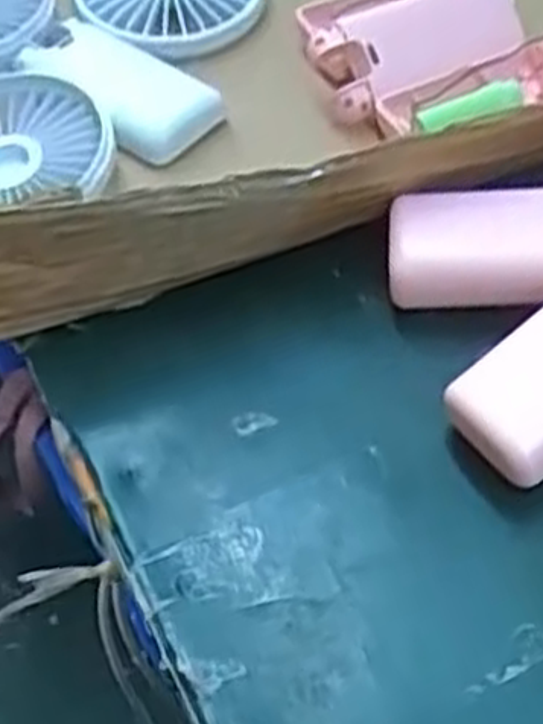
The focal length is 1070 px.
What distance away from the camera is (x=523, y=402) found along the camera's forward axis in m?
0.35

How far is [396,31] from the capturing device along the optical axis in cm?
46.9

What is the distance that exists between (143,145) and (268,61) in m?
0.09

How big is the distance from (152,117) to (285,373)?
5.16 inches

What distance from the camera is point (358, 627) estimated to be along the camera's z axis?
12.90 inches

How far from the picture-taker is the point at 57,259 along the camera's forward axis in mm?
388

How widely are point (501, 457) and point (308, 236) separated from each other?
0.12 meters

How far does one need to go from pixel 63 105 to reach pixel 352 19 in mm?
126

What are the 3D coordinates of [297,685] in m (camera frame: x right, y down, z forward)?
(0.008, 0.099, 0.317)

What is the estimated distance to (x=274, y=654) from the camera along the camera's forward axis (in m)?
0.32

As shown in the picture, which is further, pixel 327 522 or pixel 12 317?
pixel 12 317

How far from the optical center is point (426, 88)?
46.3cm

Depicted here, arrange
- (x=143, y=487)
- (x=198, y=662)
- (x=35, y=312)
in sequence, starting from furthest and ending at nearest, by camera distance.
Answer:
(x=35, y=312), (x=143, y=487), (x=198, y=662)

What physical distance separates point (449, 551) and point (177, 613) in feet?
0.30

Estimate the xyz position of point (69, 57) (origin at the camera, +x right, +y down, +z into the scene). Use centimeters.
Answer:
(-8.4, -12.7, 48.4)

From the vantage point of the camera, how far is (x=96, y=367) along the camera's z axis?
1.360ft

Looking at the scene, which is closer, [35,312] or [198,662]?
[198,662]

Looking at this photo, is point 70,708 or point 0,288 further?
point 70,708

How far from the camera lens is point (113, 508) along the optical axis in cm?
35.9

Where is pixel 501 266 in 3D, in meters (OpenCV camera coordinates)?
(0.085, -0.035, 0.396)

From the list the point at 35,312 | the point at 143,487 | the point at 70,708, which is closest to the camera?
the point at 143,487

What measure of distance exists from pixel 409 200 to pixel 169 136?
112mm

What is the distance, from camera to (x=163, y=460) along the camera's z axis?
1.230 feet
